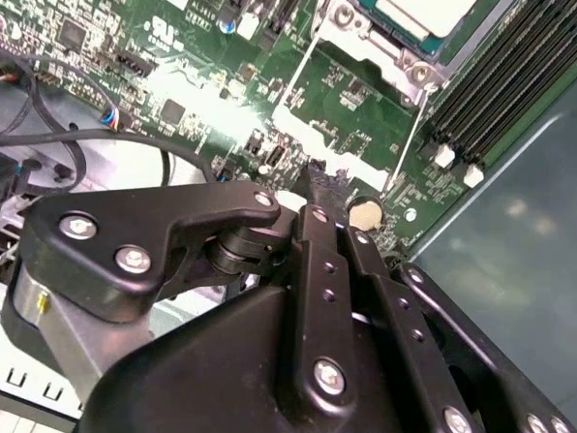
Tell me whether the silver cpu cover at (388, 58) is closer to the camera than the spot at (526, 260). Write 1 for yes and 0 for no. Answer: 1
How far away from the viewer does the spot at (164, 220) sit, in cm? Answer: about 8.4 cm
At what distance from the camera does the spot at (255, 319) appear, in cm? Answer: about 7.7 cm
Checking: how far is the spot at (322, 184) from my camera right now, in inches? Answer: about 6.0 in
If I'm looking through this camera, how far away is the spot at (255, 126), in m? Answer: about 0.208 m
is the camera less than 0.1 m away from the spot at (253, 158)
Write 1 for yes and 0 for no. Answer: 0
